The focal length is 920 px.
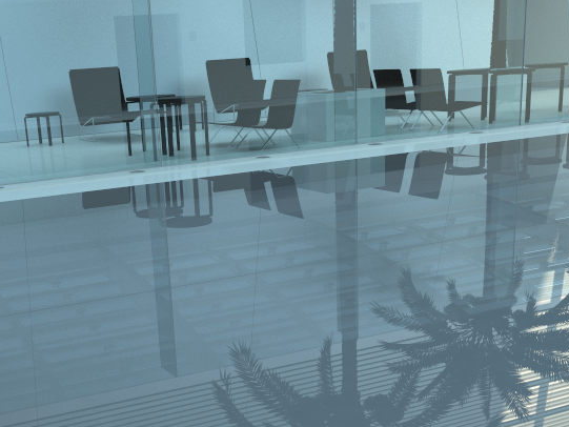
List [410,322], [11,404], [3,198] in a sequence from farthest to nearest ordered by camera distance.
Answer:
[3,198] → [410,322] → [11,404]

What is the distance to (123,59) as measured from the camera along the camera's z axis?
1097cm

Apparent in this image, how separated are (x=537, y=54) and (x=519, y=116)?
891mm

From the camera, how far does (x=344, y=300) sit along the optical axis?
510cm

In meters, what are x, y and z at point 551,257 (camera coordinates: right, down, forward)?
(1.66, 0.29, 5.93)

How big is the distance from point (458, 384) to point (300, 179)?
6.37 m

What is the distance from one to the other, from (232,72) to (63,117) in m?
2.23

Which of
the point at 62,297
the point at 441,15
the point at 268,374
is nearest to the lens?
the point at 268,374

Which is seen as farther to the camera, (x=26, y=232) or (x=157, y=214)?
(x=157, y=214)

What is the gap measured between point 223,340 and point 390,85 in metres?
8.91

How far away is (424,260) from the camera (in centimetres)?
599

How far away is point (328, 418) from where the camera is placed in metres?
3.43

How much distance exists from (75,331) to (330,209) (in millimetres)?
3714

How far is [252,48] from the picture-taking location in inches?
465

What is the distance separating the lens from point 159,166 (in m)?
11.4

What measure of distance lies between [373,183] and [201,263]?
362 centimetres

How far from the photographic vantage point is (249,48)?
1178cm

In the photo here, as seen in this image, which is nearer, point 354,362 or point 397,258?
point 354,362

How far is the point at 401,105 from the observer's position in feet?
42.7

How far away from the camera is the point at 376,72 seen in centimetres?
1275

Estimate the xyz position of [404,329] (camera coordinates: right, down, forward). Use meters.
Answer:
(0.59, 0.57, 4.52)

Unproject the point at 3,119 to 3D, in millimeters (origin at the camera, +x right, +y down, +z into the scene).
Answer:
(-3148, -1056, 10347)
